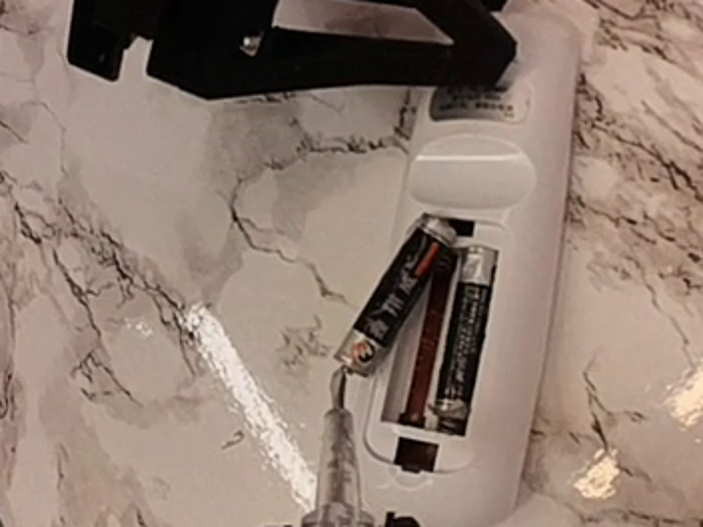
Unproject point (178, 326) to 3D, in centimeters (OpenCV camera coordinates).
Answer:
(-5.7, 2.1, 22.2)

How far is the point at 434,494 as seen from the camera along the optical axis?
0.511ft

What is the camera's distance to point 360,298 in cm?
19.8

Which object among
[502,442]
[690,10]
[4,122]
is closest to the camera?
[502,442]

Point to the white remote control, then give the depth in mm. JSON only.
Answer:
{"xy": [494, 254], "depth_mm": 164}

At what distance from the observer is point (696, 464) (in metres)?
0.149

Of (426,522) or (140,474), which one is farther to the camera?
(140,474)

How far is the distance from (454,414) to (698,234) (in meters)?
0.078

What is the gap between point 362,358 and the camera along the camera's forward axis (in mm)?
165

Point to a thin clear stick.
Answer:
(336, 498)

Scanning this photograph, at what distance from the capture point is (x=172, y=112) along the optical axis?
0.250m

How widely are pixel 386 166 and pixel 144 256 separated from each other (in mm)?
93

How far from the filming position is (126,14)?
0.450 ft

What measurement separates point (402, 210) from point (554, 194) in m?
0.040

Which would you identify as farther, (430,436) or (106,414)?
(106,414)

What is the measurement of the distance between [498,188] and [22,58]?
10.28 inches

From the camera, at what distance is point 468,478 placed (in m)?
0.153

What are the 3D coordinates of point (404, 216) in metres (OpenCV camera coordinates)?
(0.014, -0.012, 0.181)

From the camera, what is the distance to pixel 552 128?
0.169 meters
